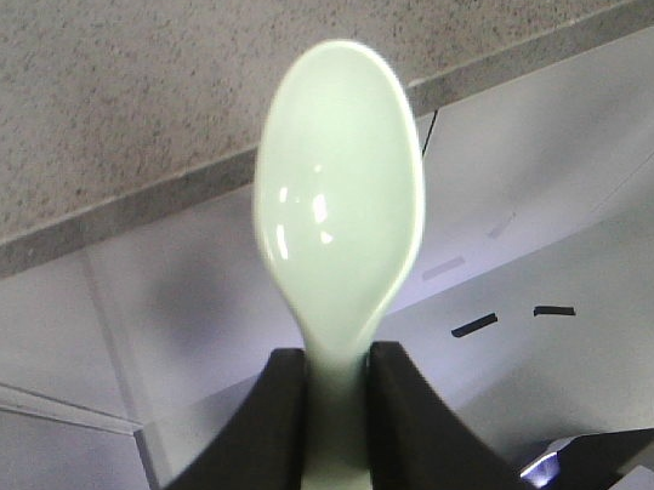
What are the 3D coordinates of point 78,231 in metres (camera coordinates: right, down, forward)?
(-0.141, -0.008, 0.341)

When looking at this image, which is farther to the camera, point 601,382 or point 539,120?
point 601,382

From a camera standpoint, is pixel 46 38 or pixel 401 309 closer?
pixel 46 38

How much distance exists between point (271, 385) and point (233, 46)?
301 mm

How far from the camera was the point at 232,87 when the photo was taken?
35.0 cm

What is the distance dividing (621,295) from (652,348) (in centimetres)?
11.5

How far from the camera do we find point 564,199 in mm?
895

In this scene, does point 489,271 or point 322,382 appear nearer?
point 322,382

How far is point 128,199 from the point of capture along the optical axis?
0.333m

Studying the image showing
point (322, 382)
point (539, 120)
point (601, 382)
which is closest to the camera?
point (322, 382)

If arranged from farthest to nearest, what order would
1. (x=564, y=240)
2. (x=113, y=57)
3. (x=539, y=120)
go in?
(x=564, y=240) → (x=539, y=120) → (x=113, y=57)

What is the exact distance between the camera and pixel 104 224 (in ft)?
1.140

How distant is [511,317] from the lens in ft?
3.896

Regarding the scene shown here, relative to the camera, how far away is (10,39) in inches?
14.27

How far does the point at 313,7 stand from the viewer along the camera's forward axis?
370mm

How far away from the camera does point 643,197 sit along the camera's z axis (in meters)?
1.185

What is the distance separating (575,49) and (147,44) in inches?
11.20

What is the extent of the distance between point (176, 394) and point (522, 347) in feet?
2.151

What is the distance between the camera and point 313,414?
0.382 ft

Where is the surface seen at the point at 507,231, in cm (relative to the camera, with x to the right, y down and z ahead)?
(28.2, -2.1, 93.5)

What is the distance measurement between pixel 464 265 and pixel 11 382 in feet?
2.335

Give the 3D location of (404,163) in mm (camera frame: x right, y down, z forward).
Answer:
(16, -17, 124)

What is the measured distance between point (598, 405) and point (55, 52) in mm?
1108
